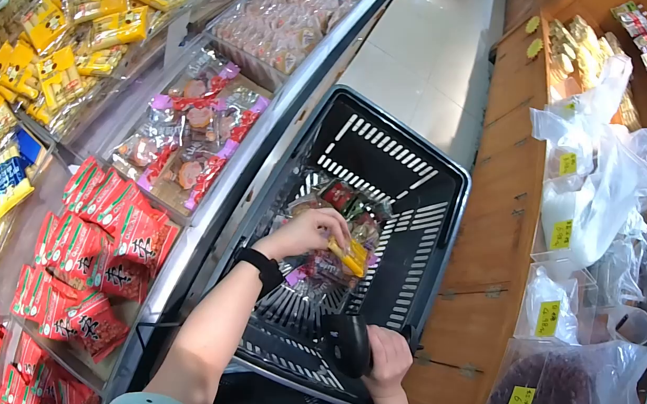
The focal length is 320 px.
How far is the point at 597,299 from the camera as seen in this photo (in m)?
0.776

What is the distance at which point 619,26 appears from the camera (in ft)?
4.408

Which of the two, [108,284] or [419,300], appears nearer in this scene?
[108,284]

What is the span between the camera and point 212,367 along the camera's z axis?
31.6 cm

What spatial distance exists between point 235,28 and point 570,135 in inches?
43.40

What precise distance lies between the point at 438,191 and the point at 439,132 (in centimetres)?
139.8

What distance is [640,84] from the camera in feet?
3.955

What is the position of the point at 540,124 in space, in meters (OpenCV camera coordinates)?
(0.793, -0.288, 0.969)

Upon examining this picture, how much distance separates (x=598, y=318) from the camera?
2.500 ft

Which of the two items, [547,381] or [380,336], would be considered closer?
[380,336]

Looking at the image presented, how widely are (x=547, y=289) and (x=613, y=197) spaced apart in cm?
39.8

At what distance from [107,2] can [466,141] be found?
1984 mm

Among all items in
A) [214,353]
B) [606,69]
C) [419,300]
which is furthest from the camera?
[606,69]

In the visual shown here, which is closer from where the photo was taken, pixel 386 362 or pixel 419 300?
pixel 386 362

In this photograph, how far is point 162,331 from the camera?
491 millimetres

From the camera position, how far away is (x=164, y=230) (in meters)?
0.428

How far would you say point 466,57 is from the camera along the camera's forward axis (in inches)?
88.37

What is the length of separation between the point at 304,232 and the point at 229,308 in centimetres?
14.7

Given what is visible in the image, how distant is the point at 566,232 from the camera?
2.567 ft

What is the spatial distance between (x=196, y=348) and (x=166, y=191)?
27.3 centimetres

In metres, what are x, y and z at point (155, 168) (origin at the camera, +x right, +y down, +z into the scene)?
(-0.281, -0.054, 0.485)

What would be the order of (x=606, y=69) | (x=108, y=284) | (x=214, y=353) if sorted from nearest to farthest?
(x=214, y=353) < (x=108, y=284) < (x=606, y=69)

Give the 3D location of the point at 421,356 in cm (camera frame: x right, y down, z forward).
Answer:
(41.7, 68.2, 125.0)
